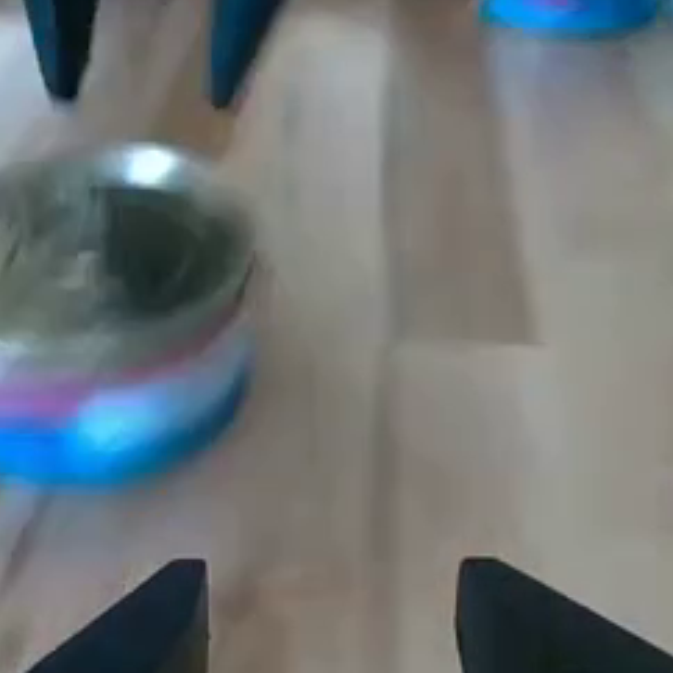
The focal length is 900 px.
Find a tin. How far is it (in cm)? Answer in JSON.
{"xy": [84, 315], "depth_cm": 19.4}
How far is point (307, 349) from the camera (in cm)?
24.7
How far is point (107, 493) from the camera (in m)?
0.21
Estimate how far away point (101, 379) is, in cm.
19.3
